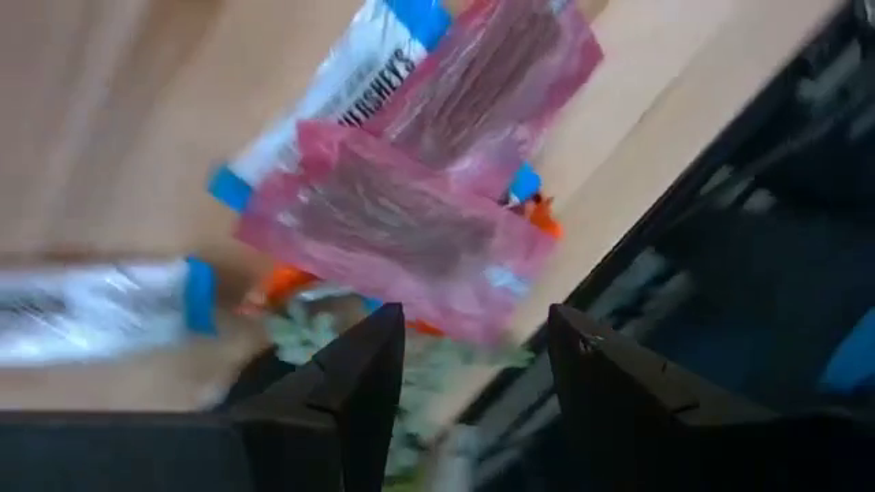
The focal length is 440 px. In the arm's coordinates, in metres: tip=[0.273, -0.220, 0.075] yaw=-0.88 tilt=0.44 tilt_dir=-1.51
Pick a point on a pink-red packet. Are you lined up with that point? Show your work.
Pink-red packet: pixel (365, 219)
Where the gripper would land: (409, 214)
Error right in the image: about -0.016 m
Error up in the image: about 0.001 m
Image right, in the arm's axes = (cos(yaw), sin(yaw)) = (cos(-0.88), sin(-0.88)) = (0.637, -0.771)
Image up, in the arm's axes = (-sin(yaw), cos(yaw)) = (0.771, 0.637)
Move = error right * image right + error up * image up = -0.016 * (0.637, -0.771) + 0.001 * (0.771, 0.637) = (-0.009, 0.013) m
Goal = tip + move = (0.273, -0.220) + (-0.009, 0.013) = (0.264, -0.207) m
Distance to move = sqrt((-0.009)^2 + 0.013^2) = 0.016 m
Lined up (within 0.02 m)? 0.016 < 0.02, so yes
